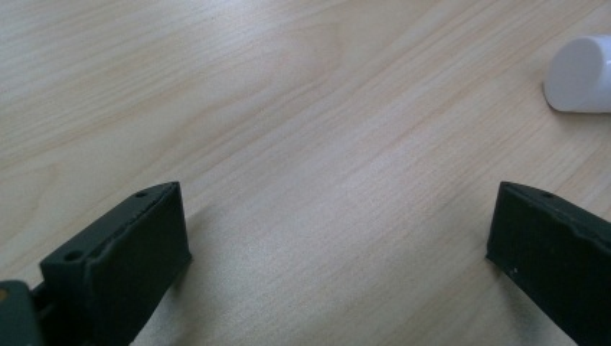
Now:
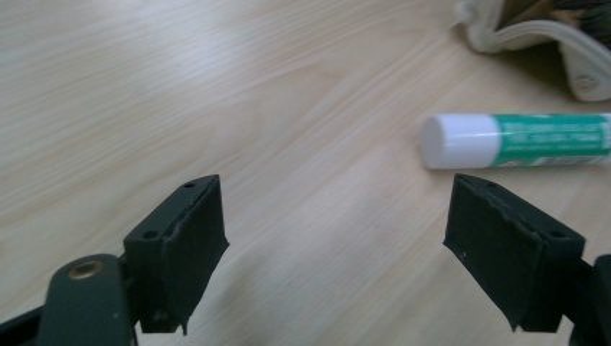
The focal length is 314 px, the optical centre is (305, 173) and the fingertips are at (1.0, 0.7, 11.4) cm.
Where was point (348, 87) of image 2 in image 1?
[447, 11]
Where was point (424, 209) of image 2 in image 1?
[553, 161]
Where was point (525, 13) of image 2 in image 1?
out of view
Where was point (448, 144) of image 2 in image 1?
[606, 74]
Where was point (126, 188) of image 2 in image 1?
[186, 113]
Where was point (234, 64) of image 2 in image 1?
out of view
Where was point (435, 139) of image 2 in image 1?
[584, 68]
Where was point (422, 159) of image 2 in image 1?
[548, 100]
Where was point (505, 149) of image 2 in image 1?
out of view
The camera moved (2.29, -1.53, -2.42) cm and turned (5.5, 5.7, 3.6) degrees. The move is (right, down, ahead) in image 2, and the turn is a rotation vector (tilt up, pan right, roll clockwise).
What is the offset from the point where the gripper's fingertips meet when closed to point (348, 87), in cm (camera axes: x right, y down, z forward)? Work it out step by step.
Same point in image 1: (447, 11)
Lens distortion: small
Corrected for the turn = (447, 11) rotated by (-5.5, -5.7, -3.6) degrees = (397, 46)
Shift in x = 397 - 348 = 49 px
Pixels from centre = 397 - 305 = 92 px
Depth = (focal length * move right - pixels from centre * move ahead) / shift = (314 * 2.29 - 92 * (-2.42)) / 49 = (719.06 - (-222.64)) / 49 = 941.7 / 49 = 19.2 cm
Right of the camera = (x - centre x) * depth / focal length = (348 - 305) * 19.2 / 314 = 2.6 cm
Down from the camera = (y - centre y) * depth / focal length = (87 - 173) * 19.2 / 314 = -5.3 cm
From the fingertips = (right, down, depth) - fingertips = (2.6, -5.3, 19.2) - (1.0, 0.7, 11.4) = (1.6, -6.0, 7.8) cm
Between the fingers? no
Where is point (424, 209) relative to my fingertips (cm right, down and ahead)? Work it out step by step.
Same point in image 1: (553, 161)
Lens distortion: small
Corrected for the turn = (553, 161) rotated by (-5.5, -5.7, -3.6) degrees = (505, 177)
Shift in x = 505 - 424 = 81 px
Pixels from centre = 505 - 305 = 200 px
Depth = (focal length * move right - pixels from centre * move ahead) / shift = (314 * 2.29 - 200 * (-2.42)) / 81 = (719.06 - (-484)) / 81 = 1203.06 / 81 = 14.9 cm
Right of the camera = (x - centre x) * depth / focal length = (424 - 305) * 14.9 / 314 = 5.6 cm
Down from the camera = (y - centre y) * depth / focal length = (209 - 173) * 14.9 / 314 = 1.7 cm
From the fingertips = (right, down, depth) - fingertips = (5.6, 1.7, 14.9) - (1.0, 0.7, 11.4) = (4.6, 1.0, 3.5) cm
Between the fingers? no
